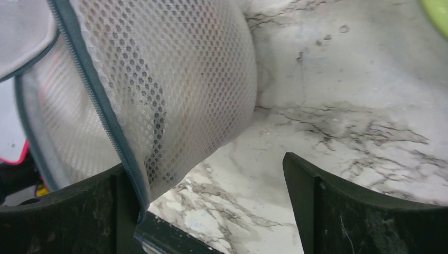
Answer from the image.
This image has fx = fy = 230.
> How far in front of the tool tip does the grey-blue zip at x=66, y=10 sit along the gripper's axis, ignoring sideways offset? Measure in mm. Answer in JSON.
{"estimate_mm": 5}
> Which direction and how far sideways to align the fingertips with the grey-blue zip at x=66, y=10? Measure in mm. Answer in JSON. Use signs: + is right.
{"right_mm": -52}
